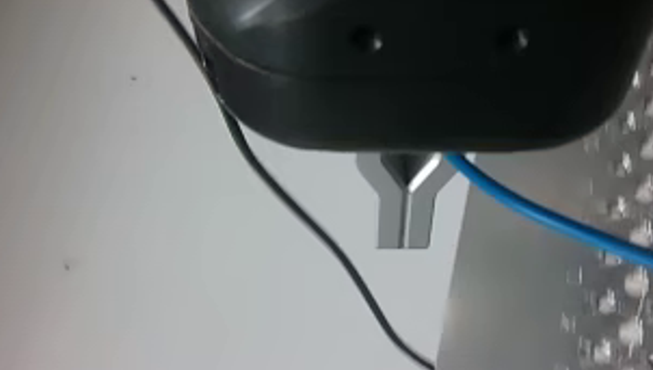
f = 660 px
Input: is point (x=476, y=297) closer than 0.6 m to the camera
Return a boolean.
Output: true
Input: In this picture, how far from the camera is point (x=597, y=368)?
Output: approx. 0.248 m
Input: Could you estimate how far point (x=597, y=366) is from the camera?
Output: approx. 0.248 m
Input: the depth at point (x=494, y=304)?
Output: approx. 0.272 m
Input: Can you tell how far point (x=587, y=247) is from the camera?
Output: approx. 0.267 m
Input: Give me the direct distance from point (x=578, y=204) to point (x=587, y=247).
Output: approx. 0.019 m
